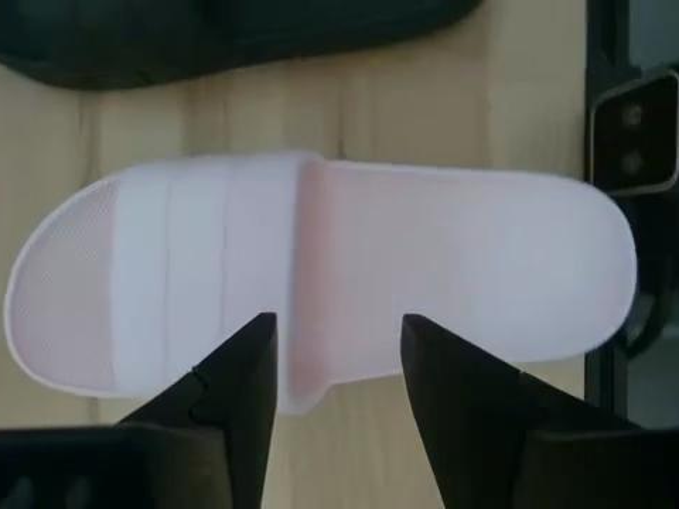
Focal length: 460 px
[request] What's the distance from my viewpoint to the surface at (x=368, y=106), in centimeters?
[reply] 20.4 cm
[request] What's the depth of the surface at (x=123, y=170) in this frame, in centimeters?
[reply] 19.8 cm
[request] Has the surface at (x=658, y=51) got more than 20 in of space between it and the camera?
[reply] no
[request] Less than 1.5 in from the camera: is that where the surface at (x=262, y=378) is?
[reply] no
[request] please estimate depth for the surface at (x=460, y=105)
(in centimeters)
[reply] 20.7 cm
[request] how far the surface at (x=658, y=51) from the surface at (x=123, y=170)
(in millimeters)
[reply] 242 mm
